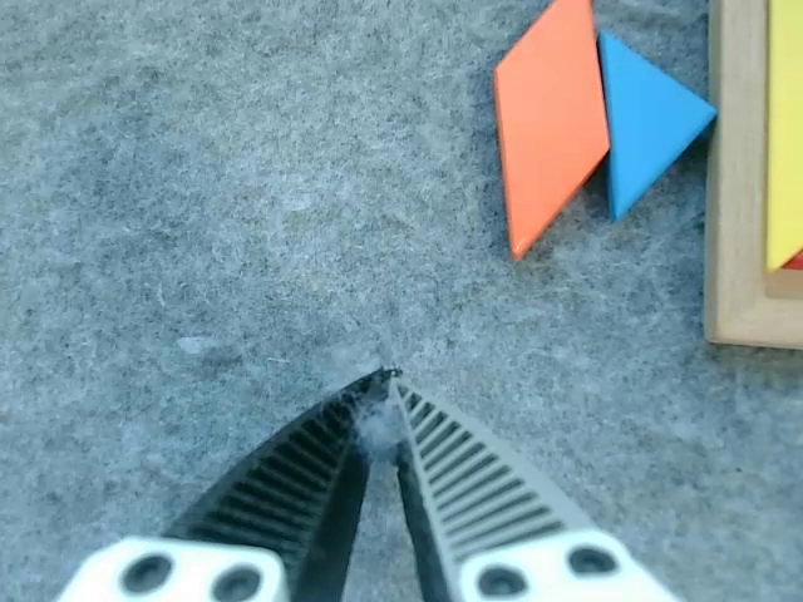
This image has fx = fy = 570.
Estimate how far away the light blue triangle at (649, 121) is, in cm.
12.5
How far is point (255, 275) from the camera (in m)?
0.152
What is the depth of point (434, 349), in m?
0.141
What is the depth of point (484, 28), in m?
0.152
